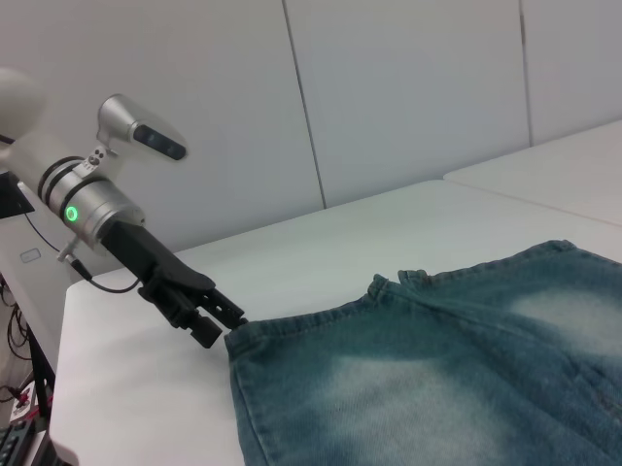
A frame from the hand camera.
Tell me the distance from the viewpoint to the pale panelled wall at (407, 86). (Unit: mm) Its depth is about 966mm.
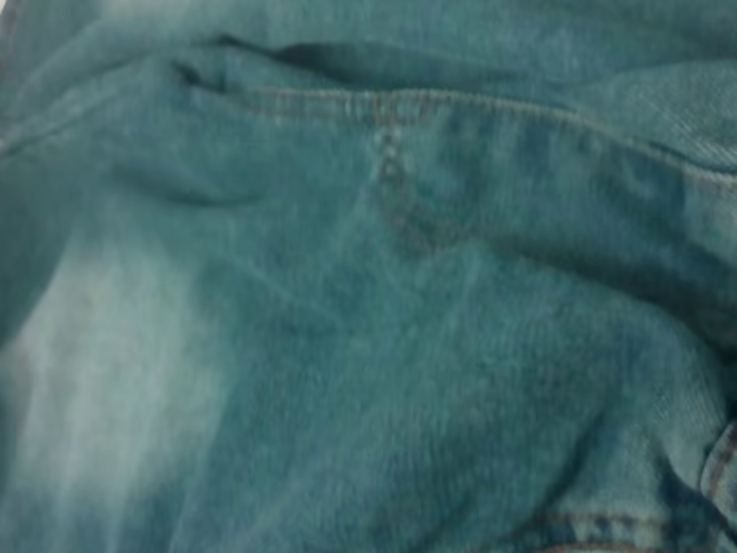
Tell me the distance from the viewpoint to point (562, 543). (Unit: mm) Its depth is about 243mm.
